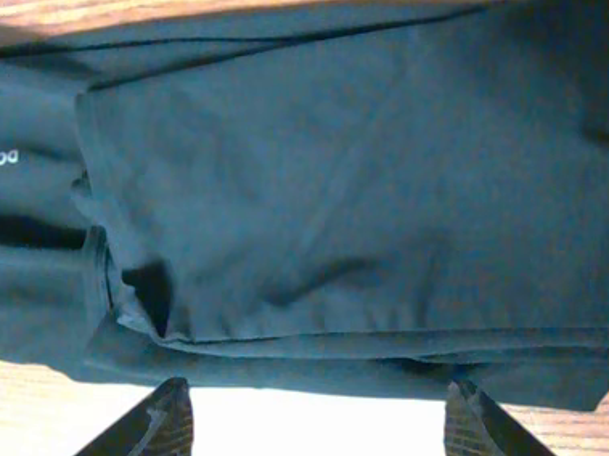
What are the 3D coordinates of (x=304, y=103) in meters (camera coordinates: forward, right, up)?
(0.230, 0.000, 0.055)

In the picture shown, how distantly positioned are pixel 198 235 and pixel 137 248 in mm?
31

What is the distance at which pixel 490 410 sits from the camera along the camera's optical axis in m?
0.08

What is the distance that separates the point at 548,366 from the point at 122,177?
0.20 m

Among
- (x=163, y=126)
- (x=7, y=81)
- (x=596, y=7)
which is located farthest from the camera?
(x=7, y=81)

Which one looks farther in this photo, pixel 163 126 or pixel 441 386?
pixel 163 126

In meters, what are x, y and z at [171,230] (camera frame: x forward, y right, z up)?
(0.243, -0.061, -0.001)

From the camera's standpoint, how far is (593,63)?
0.20m

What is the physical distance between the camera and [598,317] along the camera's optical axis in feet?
0.65

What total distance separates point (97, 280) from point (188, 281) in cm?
5.4

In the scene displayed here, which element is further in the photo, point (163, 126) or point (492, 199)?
point (163, 126)

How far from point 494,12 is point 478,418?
184 mm

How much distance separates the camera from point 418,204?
0.22 meters

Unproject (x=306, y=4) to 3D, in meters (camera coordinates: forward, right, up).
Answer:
(0.239, 0.001, 0.103)

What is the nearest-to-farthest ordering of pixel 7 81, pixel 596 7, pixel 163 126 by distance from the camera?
pixel 596 7, pixel 163 126, pixel 7 81

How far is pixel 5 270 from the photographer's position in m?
0.28

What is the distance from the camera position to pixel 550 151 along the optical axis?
207mm

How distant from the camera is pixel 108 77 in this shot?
258 mm

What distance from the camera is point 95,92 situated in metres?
0.24

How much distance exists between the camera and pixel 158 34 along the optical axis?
0.846 feet

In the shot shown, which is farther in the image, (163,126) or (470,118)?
(163,126)

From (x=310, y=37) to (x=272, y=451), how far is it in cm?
21.0

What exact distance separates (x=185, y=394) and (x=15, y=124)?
0.792 ft
